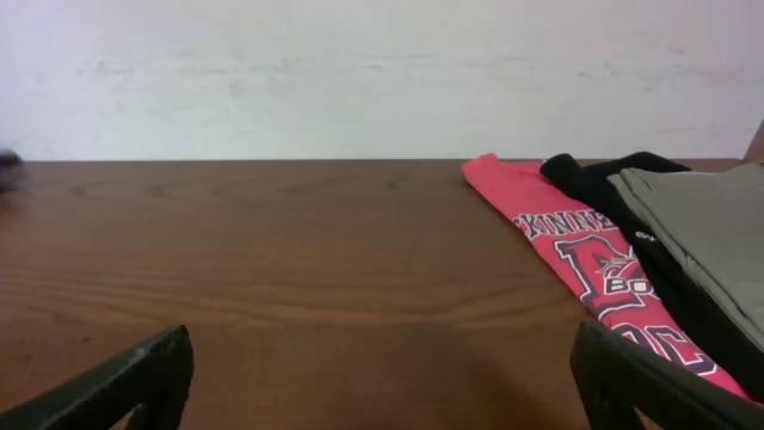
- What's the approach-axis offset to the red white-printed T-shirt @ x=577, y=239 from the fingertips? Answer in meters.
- 0.289m.
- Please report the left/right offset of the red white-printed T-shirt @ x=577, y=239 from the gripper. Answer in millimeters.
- Right by 208mm.
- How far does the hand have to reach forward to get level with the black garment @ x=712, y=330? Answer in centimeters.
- 16.0cm.
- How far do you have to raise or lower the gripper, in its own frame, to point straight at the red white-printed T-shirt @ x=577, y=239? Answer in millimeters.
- Down by 123mm.
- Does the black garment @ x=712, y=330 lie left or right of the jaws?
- Right.
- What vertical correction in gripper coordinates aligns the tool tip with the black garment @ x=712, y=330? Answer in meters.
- Down by 0.132m.
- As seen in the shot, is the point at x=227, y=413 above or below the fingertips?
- Below.
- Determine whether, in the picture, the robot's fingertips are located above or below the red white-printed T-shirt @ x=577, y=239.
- Below.
